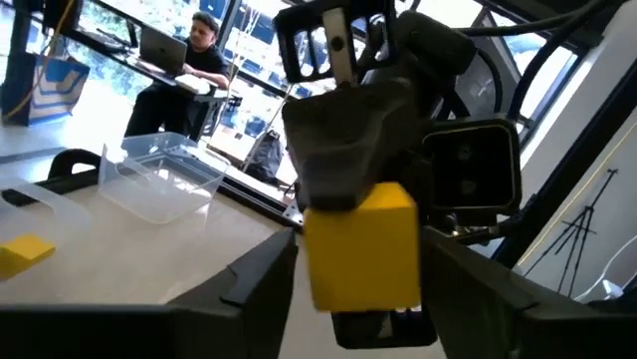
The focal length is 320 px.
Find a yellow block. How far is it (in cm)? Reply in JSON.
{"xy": [361, 240], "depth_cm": 9.0}
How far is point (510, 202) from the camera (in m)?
0.172
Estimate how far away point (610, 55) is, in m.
2.634
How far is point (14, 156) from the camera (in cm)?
193.4
